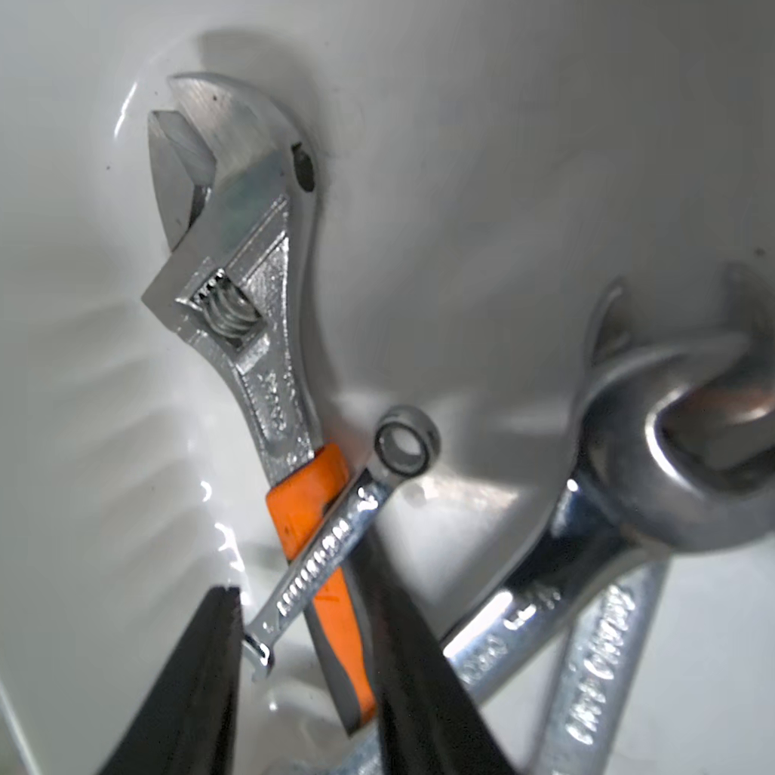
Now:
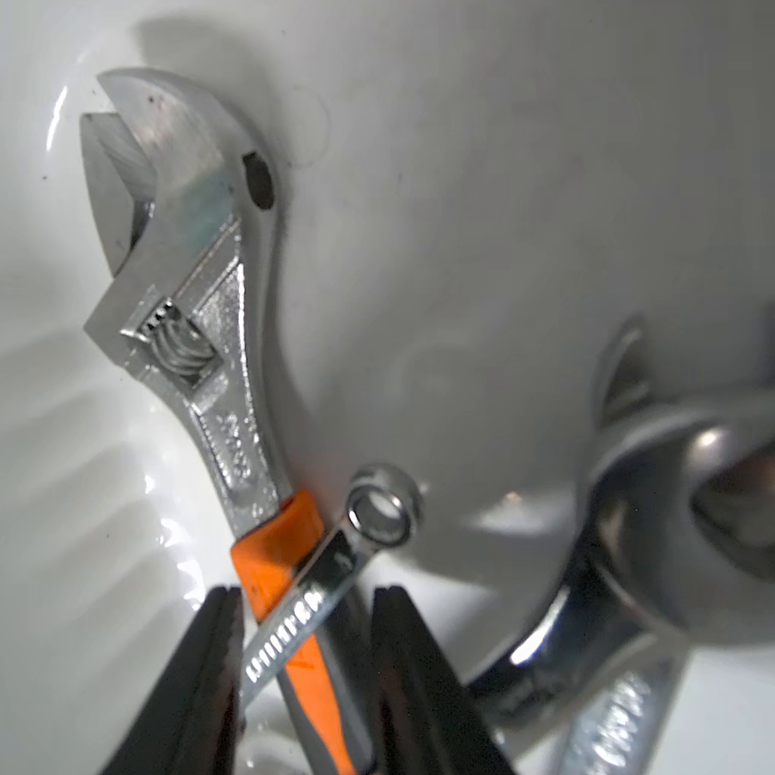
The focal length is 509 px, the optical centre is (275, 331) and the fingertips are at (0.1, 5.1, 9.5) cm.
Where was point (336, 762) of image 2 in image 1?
[356, 690]
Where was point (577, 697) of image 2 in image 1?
[574, 604]
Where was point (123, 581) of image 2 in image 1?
[164, 532]
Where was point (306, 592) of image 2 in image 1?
[333, 527]
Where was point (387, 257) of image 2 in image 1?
[410, 232]
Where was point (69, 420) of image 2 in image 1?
[119, 386]
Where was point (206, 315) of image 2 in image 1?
[254, 283]
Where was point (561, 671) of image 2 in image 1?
[557, 583]
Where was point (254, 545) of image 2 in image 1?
[287, 490]
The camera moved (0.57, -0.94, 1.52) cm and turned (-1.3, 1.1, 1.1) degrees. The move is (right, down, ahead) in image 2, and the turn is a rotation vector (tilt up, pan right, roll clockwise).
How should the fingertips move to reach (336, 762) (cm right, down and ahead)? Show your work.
In image 1: (356, 690)
Lens distortion: small
With the camera's turn undone = (356, 690) rotated by (1.3, -1.1, -1.1) degrees = (351, 670)
Parallax in y = 670 - 762 = -92 px
Pixels from centre = 670 - 331 = 339 px
Depth = (focal length * move down - pixels from centre * move ahead) / parallax = (509 * (-0.94) - 339 * 1.52) / (-92) = (-478.46 - 515.28) / (-92) = -993.74 / (-92) = 10.8 cm
Right of the camera ~ 1.3 cm
Down from the camera ~ 8.6 cm
From the fingertips = (right, down, depth) - fingertips = (1.3, 8.6, 10.8) - (0.1, 5.1, 9.5) = (1.2, 3.5, 1.3) cm
Between the fingers? no
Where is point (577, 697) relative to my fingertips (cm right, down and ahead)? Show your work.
In image 1: (574, 604)
Lens distortion: small
With the camera's turn undone = (574, 604) rotated by (1.3, -1.1, -1.1) degrees = (563, 581)
Parallax in y = 581 - 697 = -116 px
Pixels from centre = 581 - 331 = 250 px
Depth = (focal length * move down - pixels from centre * move ahead) / parallax = (509 * (-0.94) - 250 * 1.52) / (-116) = (-478.46 - 380) / (-116) = -858.46 / (-116) = 7.4 cm
Right of the camera ~ 4.4 cm
Down from the camera ~ 5.0 cm
From the fingertips = (right, down, depth) - fingertips = (4.4, 5.0, 7.4) - (0.1, 5.1, 9.5) = (4.3, -0.1, -2.1) cm
Between the fingers? maybe
